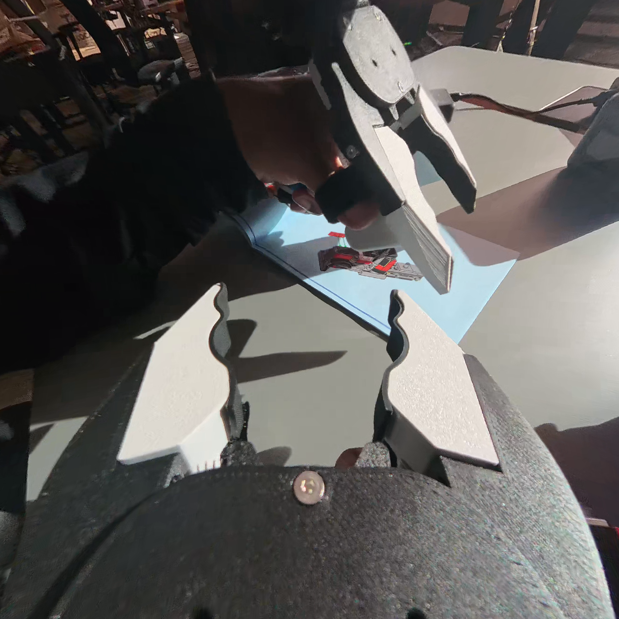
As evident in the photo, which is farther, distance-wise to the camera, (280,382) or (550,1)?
(550,1)

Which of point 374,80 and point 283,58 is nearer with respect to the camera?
point 374,80

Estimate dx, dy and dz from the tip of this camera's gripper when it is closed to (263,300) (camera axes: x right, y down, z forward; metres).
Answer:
(-0.038, 0.007, 0.070)

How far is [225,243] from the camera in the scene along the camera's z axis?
0.272 metres

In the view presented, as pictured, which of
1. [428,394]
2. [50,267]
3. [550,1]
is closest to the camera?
[428,394]

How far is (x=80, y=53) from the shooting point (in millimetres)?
2493

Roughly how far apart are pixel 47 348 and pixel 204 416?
0.238 m

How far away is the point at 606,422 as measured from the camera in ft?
0.459

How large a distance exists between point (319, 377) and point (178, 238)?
0.544ft

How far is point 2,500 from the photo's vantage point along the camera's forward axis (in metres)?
0.169

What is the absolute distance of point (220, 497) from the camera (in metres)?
0.049

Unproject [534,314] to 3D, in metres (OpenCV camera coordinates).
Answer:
(0.156, 0.003, 0.180)

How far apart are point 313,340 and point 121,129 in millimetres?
198

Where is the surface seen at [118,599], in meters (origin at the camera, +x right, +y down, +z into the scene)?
(-0.028, 0.042, 0.038)

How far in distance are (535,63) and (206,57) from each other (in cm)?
112.1

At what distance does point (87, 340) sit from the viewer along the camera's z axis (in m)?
0.230

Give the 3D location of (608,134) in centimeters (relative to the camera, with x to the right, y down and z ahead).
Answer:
(24.7, -14.5, 21.5)

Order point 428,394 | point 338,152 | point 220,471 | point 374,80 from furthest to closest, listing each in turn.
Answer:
point 338,152 → point 374,80 → point 428,394 → point 220,471

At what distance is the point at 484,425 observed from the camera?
0.220 ft

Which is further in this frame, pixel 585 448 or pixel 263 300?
pixel 263 300

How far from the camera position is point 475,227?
231 millimetres

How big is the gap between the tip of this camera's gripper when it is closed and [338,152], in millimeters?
88

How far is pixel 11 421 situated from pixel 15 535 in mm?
83

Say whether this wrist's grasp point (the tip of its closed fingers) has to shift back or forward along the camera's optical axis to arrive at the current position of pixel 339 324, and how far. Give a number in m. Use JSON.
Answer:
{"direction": "forward", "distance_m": 0.046}

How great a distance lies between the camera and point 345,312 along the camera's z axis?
0.672 ft

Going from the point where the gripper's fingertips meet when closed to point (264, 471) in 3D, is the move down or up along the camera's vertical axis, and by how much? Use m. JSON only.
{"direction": "down", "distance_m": 0.048}

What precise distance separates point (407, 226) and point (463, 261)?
0.103 m
